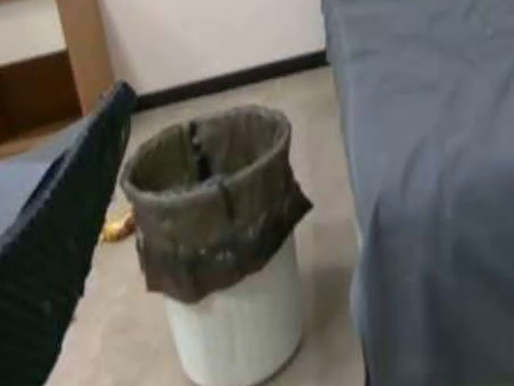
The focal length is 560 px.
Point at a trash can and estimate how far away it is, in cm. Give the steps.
Position in the image: (219, 203)
Edge pixels: (144, 273), (292, 235)
Apparent span = sqrt((292 - 144)**2 + (273 - 235)**2) = 153 px
Real span ~ 21.5 cm
Depth = focal length * real span / apparent span = 560 * 21.5 / 153 = 78.7 cm
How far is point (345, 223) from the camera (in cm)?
114.5
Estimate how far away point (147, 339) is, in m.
0.957
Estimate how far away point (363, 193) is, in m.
0.584
